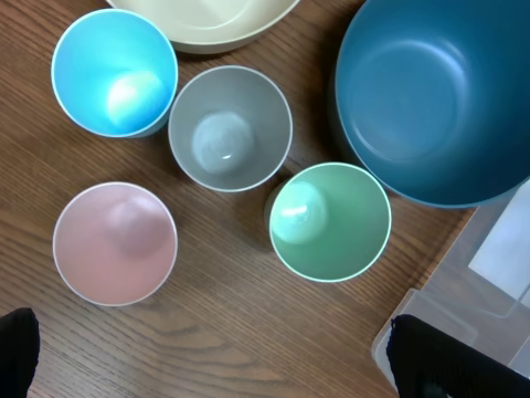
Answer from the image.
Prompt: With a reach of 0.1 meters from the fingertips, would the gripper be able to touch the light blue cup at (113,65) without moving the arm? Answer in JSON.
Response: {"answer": false}

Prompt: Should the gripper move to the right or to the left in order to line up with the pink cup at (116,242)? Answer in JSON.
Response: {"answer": "left"}

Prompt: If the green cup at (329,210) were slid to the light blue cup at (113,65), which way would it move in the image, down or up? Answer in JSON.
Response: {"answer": "up"}

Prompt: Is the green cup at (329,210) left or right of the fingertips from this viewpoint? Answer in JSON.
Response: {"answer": "right"}

